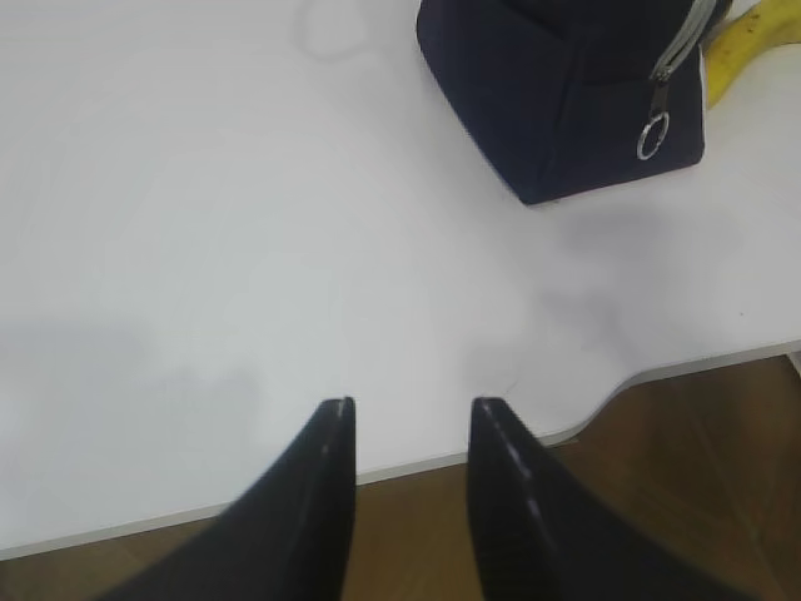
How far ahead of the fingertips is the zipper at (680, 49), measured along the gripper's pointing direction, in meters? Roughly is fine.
0.29 m.
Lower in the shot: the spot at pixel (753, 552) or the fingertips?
The spot at pixel (753, 552) is lower in the shot.
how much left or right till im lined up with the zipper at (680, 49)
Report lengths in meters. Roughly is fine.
About 0.16 m right.
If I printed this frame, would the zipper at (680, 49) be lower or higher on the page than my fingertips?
In the frame, the zipper at (680, 49) appears higher than the fingertips.
